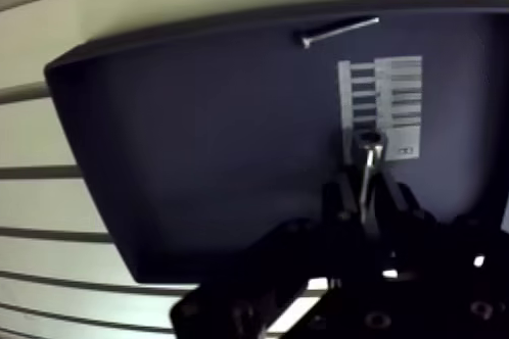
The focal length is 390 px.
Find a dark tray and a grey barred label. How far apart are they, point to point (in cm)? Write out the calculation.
Dark tray: at (191, 139), depth ~ 17.6 cm
Grey barred label: at (384, 93), depth ~ 16.4 cm
Offset in the image plane ~ 8.8 cm
Depth offset = 17.6 - 16.4 = 1.2 cm
Total distance = sqrt(offset in the image plane**2 + depth offset**2) = sqrt(8.8**2 + 1.2**2) = 8.9 cm
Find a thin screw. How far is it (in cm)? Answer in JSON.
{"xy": [339, 30], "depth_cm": 14.6}
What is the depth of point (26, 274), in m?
0.246
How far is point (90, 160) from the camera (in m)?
0.157
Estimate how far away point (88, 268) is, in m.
0.235
